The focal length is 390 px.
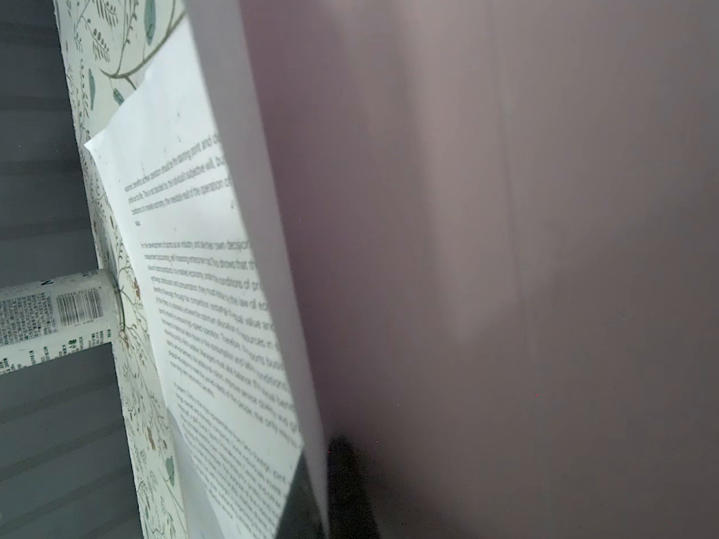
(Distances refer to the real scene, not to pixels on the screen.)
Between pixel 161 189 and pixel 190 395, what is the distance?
9.2 centimetres

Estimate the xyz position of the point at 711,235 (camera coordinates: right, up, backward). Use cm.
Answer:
(3.4, 0.3, -4.0)

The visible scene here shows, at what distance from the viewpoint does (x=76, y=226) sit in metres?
0.38

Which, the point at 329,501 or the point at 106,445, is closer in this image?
the point at 329,501

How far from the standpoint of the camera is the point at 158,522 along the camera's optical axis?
0.34 meters

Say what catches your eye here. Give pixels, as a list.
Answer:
- pale strip (249,202)

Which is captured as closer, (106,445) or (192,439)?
(192,439)

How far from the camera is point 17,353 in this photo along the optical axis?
0.843 ft

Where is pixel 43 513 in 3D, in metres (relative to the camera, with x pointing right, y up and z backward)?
(-0.340, -0.244, -0.409)

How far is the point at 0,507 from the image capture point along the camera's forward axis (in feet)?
1.25

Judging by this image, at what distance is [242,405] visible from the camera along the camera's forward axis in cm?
13.7

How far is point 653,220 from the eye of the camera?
43mm

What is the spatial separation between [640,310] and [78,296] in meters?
0.34

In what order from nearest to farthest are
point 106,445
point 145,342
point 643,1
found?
1. point 643,1
2. point 145,342
3. point 106,445

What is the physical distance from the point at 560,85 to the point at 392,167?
2.6cm

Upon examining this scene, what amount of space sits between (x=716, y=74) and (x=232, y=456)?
168mm

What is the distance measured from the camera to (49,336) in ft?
0.88

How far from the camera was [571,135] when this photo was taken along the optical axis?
0.05m
